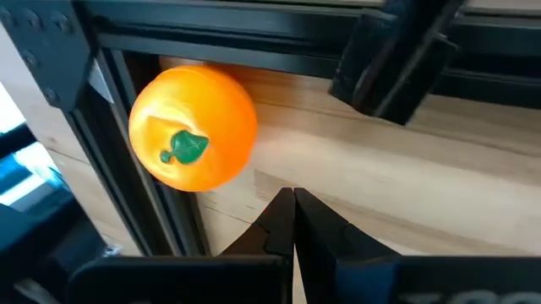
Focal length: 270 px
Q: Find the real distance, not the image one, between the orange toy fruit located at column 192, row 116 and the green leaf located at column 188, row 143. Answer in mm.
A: approximately 10 mm
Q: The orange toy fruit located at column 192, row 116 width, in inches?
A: approximately 1.9 in
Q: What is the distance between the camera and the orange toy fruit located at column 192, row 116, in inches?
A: approximately 3.6 in
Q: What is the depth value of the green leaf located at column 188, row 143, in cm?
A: approximately 9.6 cm
